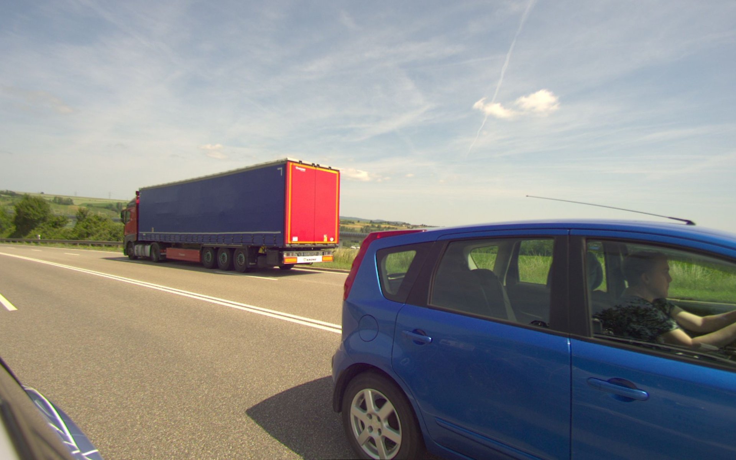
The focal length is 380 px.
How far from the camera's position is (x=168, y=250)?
738 inches

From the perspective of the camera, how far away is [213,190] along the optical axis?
16.2m

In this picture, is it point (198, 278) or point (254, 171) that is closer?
point (198, 278)

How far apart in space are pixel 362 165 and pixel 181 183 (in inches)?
406

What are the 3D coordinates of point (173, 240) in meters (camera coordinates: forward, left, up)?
(18.68, 9.24, -0.57)

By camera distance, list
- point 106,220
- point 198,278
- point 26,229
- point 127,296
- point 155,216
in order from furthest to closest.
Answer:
1. point 26,229
2. point 106,220
3. point 155,216
4. point 198,278
5. point 127,296

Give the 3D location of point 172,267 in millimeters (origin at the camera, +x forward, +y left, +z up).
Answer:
(17910, 8872, -1778)

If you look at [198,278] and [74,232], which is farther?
[74,232]

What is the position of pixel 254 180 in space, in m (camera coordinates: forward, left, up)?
(14.23, 4.00, 1.75)

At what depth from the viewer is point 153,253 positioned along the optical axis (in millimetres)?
20375

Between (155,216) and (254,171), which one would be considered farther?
(155,216)

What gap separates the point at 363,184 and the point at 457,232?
1031 cm

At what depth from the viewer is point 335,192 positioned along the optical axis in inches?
470

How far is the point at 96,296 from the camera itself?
30.6ft

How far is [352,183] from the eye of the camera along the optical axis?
12.6m

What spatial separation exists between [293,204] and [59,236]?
59757mm

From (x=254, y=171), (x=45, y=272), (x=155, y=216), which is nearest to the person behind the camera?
(x=254, y=171)

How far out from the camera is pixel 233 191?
49.7 feet

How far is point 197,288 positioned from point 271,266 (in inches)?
130

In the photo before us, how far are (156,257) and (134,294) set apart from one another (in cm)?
1152

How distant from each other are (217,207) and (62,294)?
22.7 ft

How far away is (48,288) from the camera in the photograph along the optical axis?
11045 millimetres

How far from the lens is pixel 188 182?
58.6 ft
